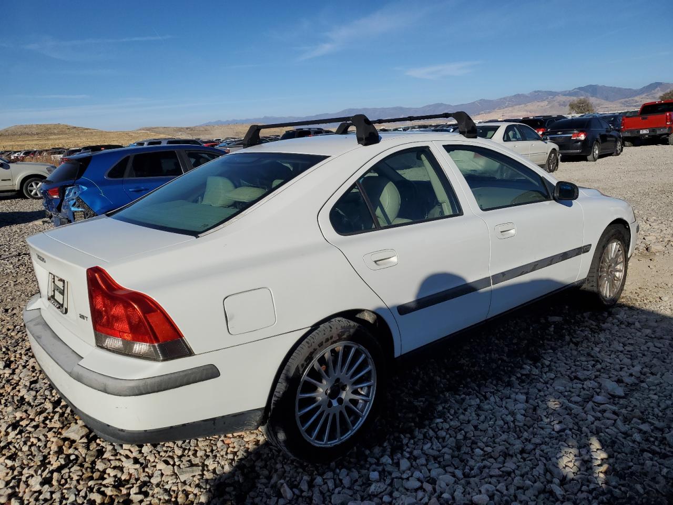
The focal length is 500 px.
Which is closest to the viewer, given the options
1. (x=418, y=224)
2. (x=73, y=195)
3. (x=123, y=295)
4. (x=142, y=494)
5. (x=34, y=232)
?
(x=123, y=295)

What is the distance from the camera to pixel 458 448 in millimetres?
2740

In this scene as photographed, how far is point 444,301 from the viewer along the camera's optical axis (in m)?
2.97

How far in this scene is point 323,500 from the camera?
242cm

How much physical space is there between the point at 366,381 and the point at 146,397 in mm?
1175

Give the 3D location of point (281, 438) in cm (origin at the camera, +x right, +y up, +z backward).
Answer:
(-27, -90, -242)

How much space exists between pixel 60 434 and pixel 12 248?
6.57m

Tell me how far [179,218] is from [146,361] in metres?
0.92

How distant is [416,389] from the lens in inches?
131

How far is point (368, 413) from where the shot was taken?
276 centimetres

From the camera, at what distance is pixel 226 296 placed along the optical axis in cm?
214

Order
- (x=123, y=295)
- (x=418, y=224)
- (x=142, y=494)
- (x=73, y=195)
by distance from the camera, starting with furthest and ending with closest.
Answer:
(x=73, y=195) > (x=418, y=224) > (x=142, y=494) > (x=123, y=295)

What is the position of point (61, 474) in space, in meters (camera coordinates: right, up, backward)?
(-1.44, -1.16, -2.63)

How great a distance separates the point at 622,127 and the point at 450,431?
82.1 feet

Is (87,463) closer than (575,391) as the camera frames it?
Yes

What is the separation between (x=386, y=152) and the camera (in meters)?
2.99

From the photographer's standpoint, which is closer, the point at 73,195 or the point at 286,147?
the point at 286,147

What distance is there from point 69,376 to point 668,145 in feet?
89.3

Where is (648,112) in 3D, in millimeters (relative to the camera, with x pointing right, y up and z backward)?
(14358, 6423, -23125)

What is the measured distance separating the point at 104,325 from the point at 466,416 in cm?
208

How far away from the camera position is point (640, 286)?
16.5 ft

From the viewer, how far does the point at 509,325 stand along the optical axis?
167 inches

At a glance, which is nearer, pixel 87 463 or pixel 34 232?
pixel 87 463
